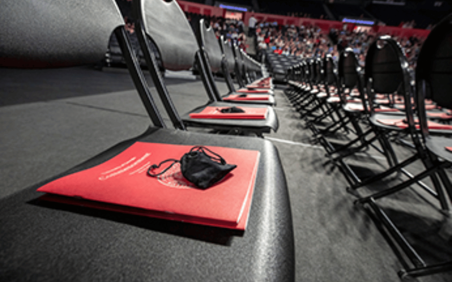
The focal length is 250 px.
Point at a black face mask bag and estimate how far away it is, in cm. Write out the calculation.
Location: (198, 167)
Opposite edges: (149, 167), (235, 167)
Size in pixels = 235 − 149 = 86 px
Real size ≈ 11.1 cm
Distance = focal length × real size ÷ size in pixels = 250 × 11.1 ÷ 86 = 32.3 cm
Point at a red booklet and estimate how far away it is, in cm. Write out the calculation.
Location: (162, 189)
Opposite edges: (41, 187), (253, 191)
Size in pixels = √((253 − 41)² + (191 − 187)²) = 212 px
Real size ≈ 25.3 cm
Distance = focal length × real size ÷ size in pixels = 250 × 25.3 ÷ 212 = 29.8 cm
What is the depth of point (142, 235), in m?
0.27
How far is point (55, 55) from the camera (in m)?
0.39
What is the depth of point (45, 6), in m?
0.37
